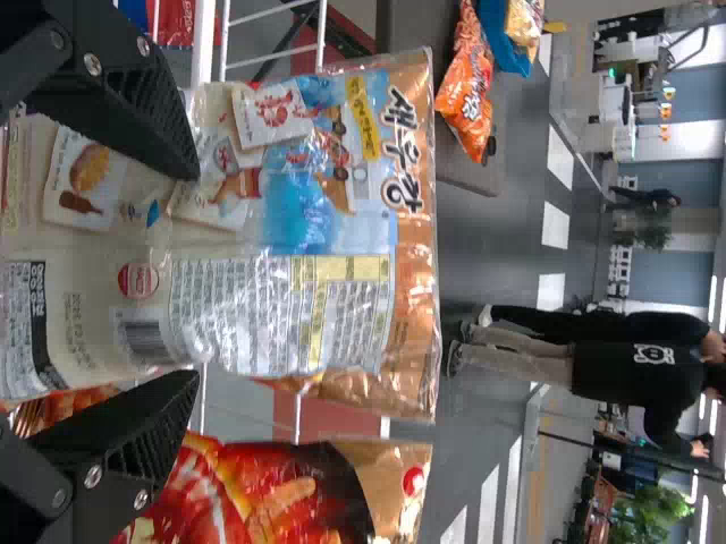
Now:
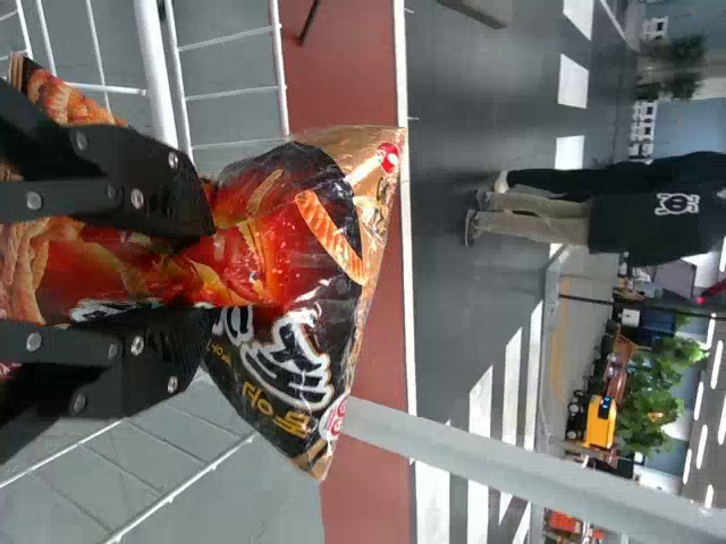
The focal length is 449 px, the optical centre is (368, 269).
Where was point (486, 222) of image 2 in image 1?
[468, 355]
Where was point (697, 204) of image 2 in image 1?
[672, 356]
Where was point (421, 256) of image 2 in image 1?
hidden
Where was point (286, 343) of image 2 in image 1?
out of view
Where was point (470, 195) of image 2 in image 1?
[454, 325]
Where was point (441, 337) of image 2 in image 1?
hidden
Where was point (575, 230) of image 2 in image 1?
[557, 370]
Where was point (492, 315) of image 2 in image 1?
[470, 449]
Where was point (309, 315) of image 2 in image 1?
out of view
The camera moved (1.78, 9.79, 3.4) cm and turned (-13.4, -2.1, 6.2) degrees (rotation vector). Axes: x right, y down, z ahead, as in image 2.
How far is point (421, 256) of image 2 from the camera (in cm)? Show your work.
Same point in image 1: hidden, so can't triangulate
Depth ≈ 269.6 cm
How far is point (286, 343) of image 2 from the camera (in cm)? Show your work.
Same point in image 1: out of view, so can't triangulate
Depth ≈ 16.7 cm
